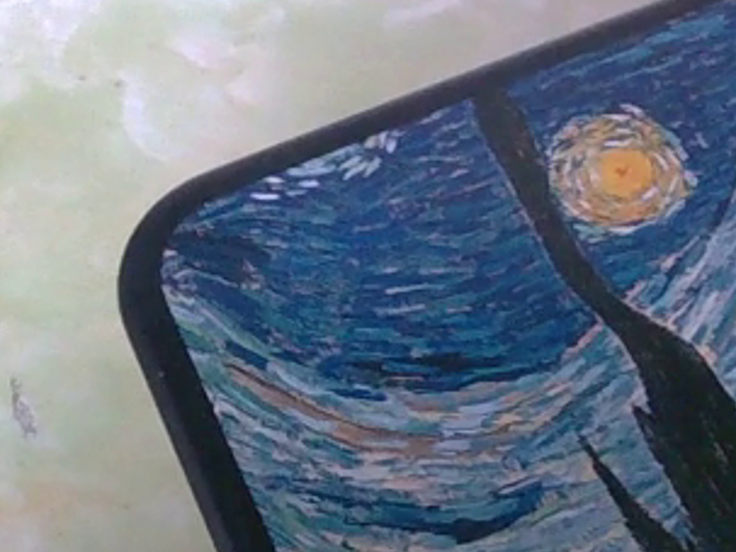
**Question:** I need to know which is nearer the camera, the spot at pixel (x=414, y=489) or the spot at pixel (x=129, y=519).
**Answer:** The spot at pixel (x=414, y=489) is nearer.

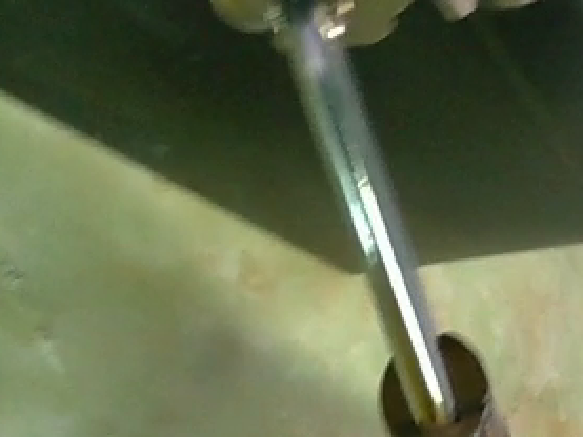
**Question:** I need to know which is nearer the camera, the spot at pixel (x=22, y=215) or the spot at pixel (x=213, y=358).
**Answer:** The spot at pixel (x=22, y=215) is nearer.

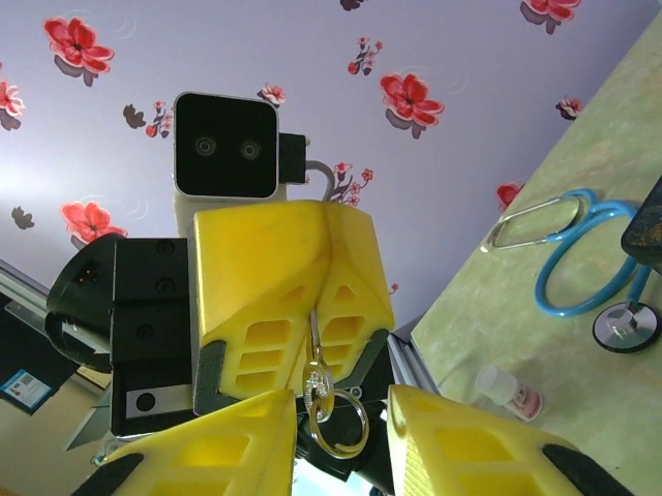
**Question:** I need to know which is nearer the camera, the spot at pixel (x=159, y=40) or the spot at pixel (x=63, y=322).
**Answer:** The spot at pixel (x=63, y=322) is nearer.

